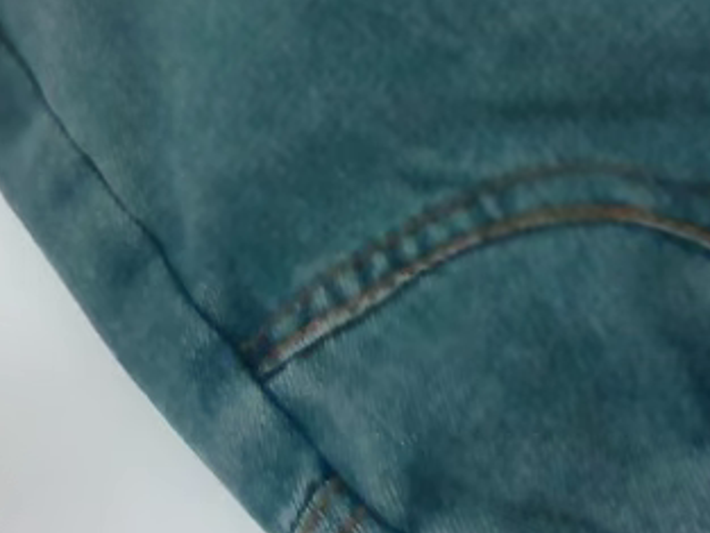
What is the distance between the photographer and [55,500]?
0.265 m

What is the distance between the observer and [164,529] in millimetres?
254

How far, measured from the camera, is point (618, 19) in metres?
0.222

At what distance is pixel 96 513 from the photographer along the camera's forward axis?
261mm

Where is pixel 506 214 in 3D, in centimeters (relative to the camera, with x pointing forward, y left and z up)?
(23.1, -2.6, 0.9)

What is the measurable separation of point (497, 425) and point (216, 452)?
2.09 inches

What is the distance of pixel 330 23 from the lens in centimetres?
24.1

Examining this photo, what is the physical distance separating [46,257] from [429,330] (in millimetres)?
83

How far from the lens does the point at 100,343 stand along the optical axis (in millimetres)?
267

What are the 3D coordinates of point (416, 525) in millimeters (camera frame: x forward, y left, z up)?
(228, -10, -43)

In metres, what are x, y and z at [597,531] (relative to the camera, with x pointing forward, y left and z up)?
(0.217, -0.038, -0.042)

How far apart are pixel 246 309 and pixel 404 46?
0.055 m

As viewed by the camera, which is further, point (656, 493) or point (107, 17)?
point (107, 17)

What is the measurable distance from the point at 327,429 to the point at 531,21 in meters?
0.077

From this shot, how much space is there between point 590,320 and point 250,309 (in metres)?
0.062

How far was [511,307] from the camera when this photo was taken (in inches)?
9.00

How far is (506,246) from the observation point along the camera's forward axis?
231mm

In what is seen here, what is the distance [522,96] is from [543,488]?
6.5 centimetres

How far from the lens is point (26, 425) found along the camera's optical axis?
0.271m
